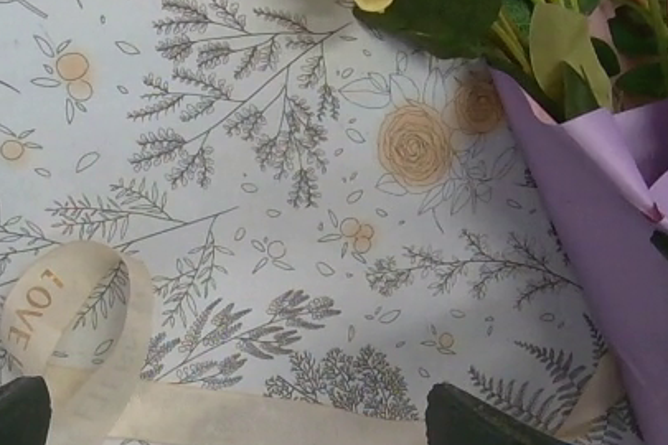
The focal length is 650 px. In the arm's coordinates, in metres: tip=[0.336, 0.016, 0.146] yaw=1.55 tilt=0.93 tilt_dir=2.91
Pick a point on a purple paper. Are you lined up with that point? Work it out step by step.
Purple paper: at (596, 163)
Where the gripper would land, going straight down: (156, 368)
Gap right in the image ≈ 0.164 m
Gap up in the image ≈ 0.082 m
Image right, in the arm's axes = (cos(yaw), sin(yaw)) = (cos(1.55), sin(1.55)) = (0.021, 1.000)
Image up, in the arm's axes = (-sin(yaw), cos(yaw)) = (-1.000, 0.021)
Move = gap right * image right + gap up * image up = 0.164 * (0.021, 1.000) + 0.082 * (-1.000, 0.021) = (-0.079, 0.166) m
New position = tip + move = (0.336, 0.016) + (-0.079, 0.166) = (0.257, 0.182) m
Length of the move = sqrt((-0.079)^2 + 0.166^2) = 0.184 m
Lined up (within 0.02 m)? 0.184 >= 0.02, so no
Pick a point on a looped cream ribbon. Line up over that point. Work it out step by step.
Looped cream ribbon: at (106, 401)
Where the gripper would land, going straight down: (156, 368)
Gap right in the image ≈ -0.022 m
Gap up in the image ≈ -0.012 m
Image right, in the arm's axes = (cos(yaw), sin(yaw)) = (cos(1.55), sin(1.55)) = (0.021, 1.000)
Image up, in the arm's axes = (-sin(yaw), cos(yaw)) = (-1.000, 0.021)
Move = gap right * image right + gap up * image up = -0.022 * (0.021, 1.000) + (-0.012) * (-1.000, 0.021) = (0.012, -0.022) m
New position = tip + move = (0.336, 0.016) + (0.012, -0.022) = (0.348, -0.006) m
Length of the move = sqrt(0.012^2 + (-0.022)^2) = 0.025 m
Lined up before the move (within 0.02 m)? 0.025 >= 0.02, so no
